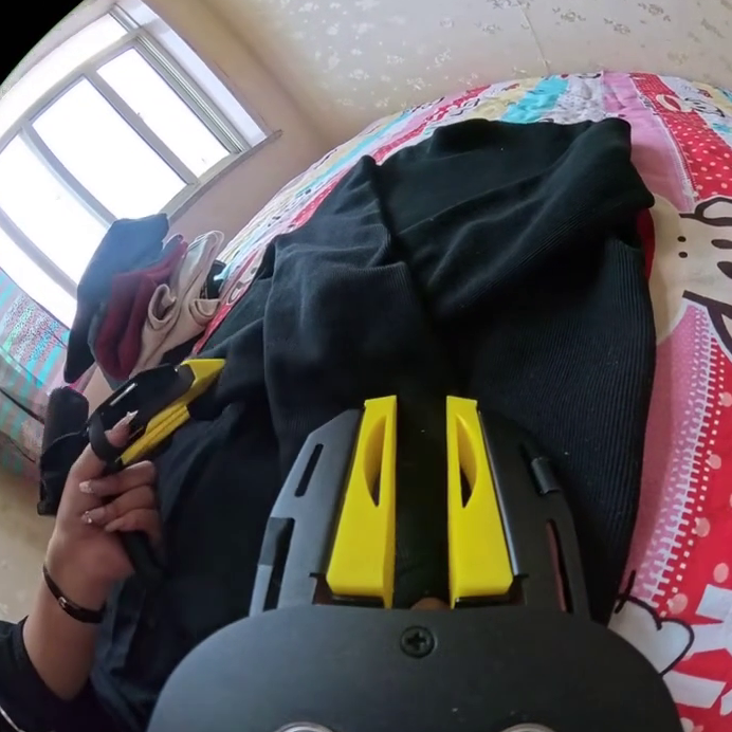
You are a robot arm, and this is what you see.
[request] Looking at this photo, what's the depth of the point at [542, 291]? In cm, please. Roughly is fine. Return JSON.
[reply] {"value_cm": 16}
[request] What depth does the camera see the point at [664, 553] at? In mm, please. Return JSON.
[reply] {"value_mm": 54}
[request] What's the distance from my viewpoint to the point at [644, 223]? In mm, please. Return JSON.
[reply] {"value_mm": 154}
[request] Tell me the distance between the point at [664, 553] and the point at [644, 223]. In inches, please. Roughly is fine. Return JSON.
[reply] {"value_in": 9}
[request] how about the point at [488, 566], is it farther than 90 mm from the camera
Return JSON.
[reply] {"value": false}
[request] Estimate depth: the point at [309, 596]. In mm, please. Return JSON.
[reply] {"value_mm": 52}
